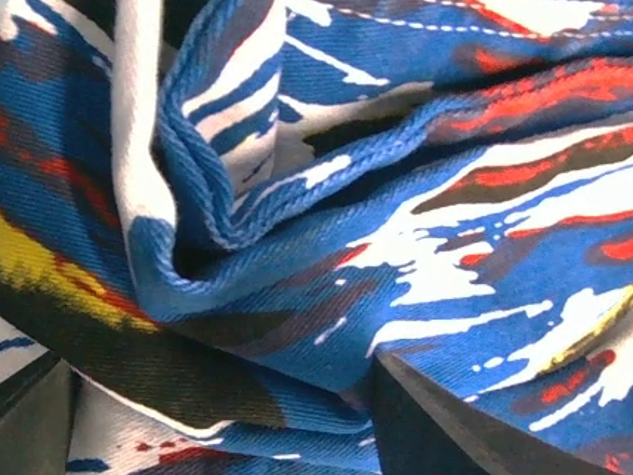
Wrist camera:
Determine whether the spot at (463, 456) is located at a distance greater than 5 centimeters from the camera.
yes
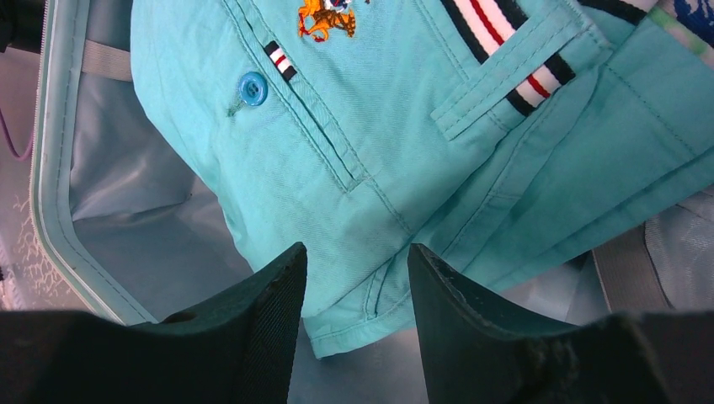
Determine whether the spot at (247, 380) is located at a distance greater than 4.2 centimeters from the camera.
yes
